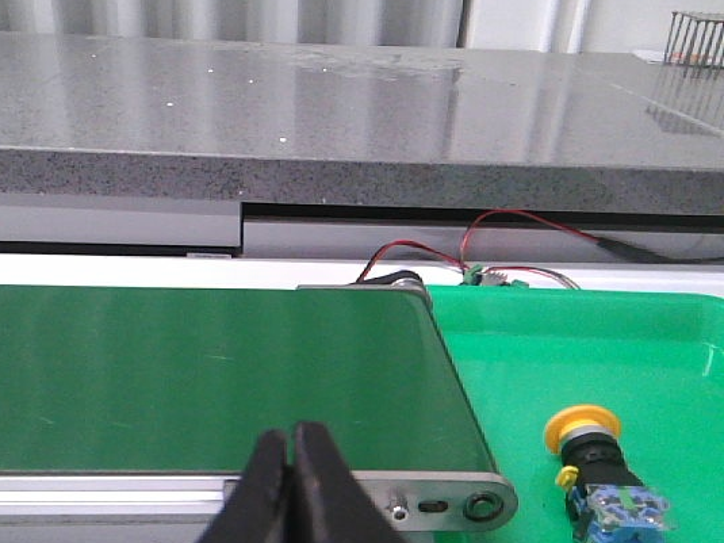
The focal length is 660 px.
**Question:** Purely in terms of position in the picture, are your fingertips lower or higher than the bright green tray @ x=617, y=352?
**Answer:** Lower.

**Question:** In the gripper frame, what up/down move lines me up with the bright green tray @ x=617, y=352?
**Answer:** 12.7 centimetres down.

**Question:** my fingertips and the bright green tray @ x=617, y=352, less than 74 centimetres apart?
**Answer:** Yes.

